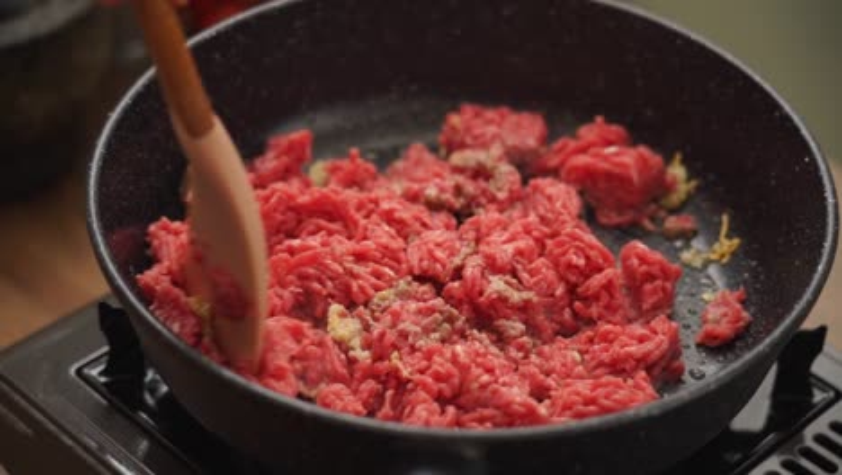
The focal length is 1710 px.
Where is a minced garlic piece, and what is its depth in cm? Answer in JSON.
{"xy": [715, 250], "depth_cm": 65.1}
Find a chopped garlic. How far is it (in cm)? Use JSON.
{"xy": [680, 184], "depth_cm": 67.5}
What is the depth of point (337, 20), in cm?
69.3
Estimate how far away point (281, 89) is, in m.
0.695
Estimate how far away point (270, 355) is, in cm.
55.8
